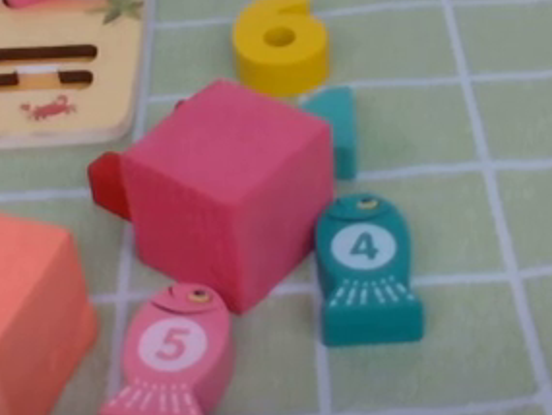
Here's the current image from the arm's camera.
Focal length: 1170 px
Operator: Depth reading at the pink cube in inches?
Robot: 10.5 inches
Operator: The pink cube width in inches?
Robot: 1.9 inches
